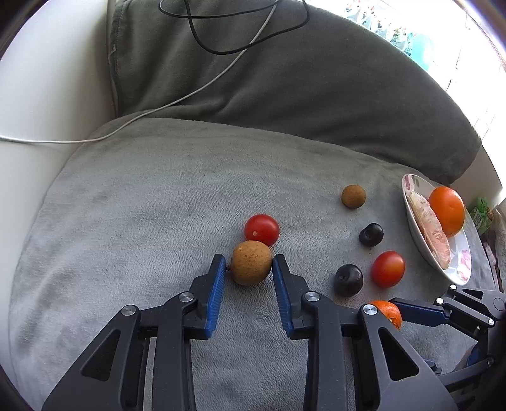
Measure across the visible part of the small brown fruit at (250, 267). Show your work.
True size ≈ 2.8 cm
Edge pixels: (248, 285), (255, 241)
Size in the image = sqrt((255 - 248)^2 + (285 - 241)^2) = 45 px
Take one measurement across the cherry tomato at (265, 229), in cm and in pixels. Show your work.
True size ≈ 2.5 cm
Edge pixels: (245, 223), (279, 234)
Size in the image = sqrt((279 - 245)^2 + (234 - 223)^2) = 36 px
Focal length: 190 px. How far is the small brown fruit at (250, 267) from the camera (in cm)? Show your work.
Depth = focal length * true size / size in the image = 190 * 2.8 / 45 = 11.8 cm
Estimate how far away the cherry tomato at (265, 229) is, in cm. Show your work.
Depth = focal length * true size / size in the image = 190 * 2.5 / 36 = 13.2 cm
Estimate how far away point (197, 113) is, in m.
0.244
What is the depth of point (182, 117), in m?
0.237
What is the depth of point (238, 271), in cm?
11.4
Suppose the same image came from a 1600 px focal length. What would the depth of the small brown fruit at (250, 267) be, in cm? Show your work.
Depth = focal length * true size / size in the image = 1600 * 2.8 / 45 = 99.6 cm
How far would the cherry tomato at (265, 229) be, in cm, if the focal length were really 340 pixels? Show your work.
Depth = focal length * true size / size in the image = 340 * 2.5 / 36 = 23.6 cm
